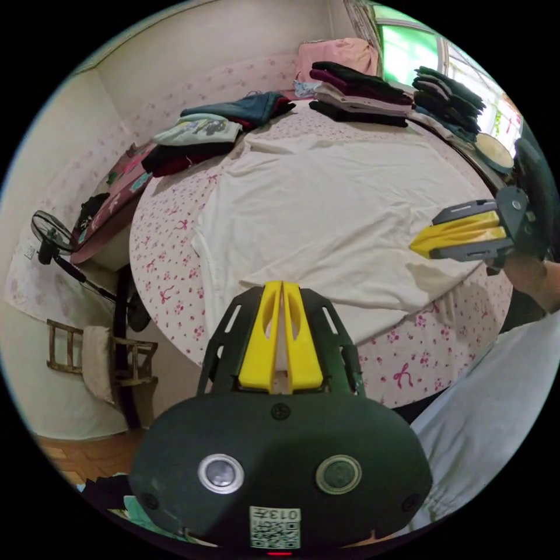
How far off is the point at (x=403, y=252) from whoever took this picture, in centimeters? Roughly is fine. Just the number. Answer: 18
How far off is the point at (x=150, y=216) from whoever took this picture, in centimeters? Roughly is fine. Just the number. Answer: 30
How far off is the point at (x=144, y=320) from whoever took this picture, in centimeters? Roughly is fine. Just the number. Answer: 98
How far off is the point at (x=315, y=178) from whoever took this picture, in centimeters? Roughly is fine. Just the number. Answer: 25
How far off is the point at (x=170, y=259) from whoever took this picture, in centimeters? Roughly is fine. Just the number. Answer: 24
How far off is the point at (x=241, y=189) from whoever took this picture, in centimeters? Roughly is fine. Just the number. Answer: 27
